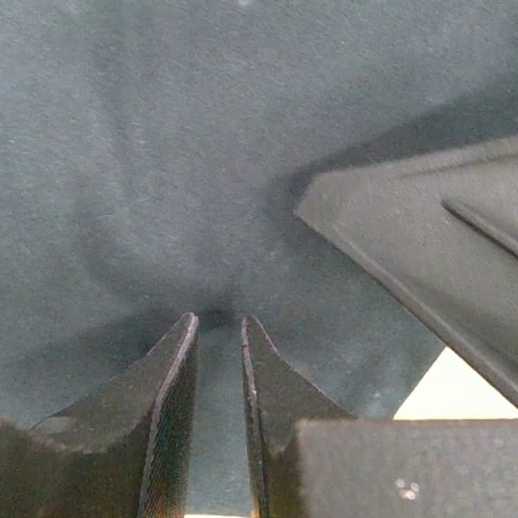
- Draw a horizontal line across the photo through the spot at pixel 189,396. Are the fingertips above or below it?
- Above.
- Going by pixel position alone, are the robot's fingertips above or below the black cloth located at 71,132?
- Below.
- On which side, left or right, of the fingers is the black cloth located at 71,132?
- Left.
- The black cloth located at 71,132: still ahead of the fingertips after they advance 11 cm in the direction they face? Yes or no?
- No.
